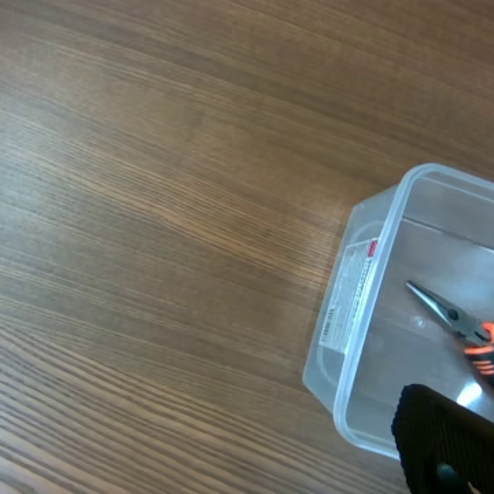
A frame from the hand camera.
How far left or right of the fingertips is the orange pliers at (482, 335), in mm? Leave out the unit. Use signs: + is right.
244
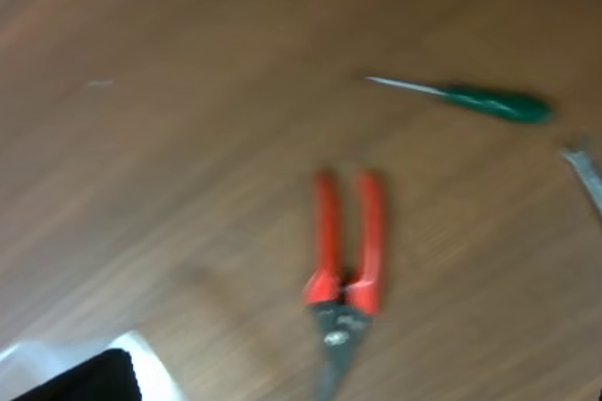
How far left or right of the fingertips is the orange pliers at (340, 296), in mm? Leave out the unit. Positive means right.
-21
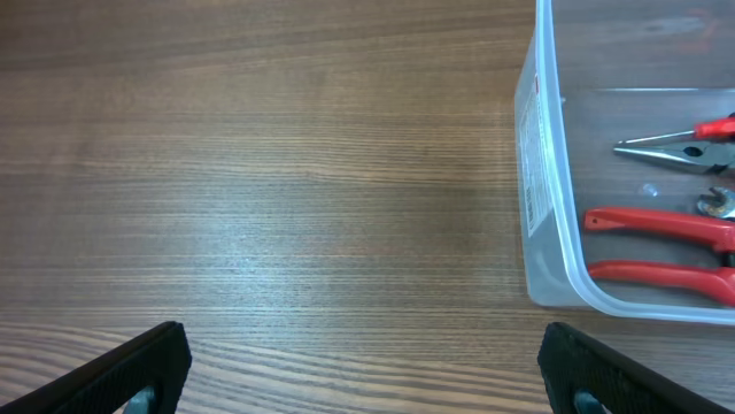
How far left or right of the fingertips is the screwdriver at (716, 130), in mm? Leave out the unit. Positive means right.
235
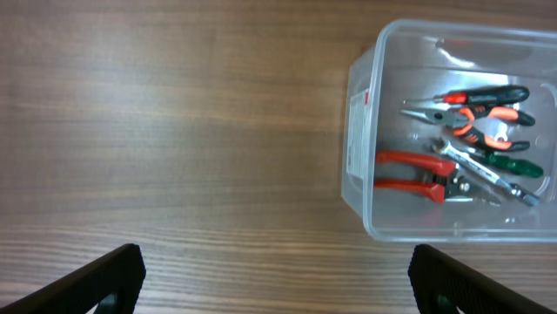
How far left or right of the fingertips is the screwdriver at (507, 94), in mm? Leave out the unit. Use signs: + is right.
273
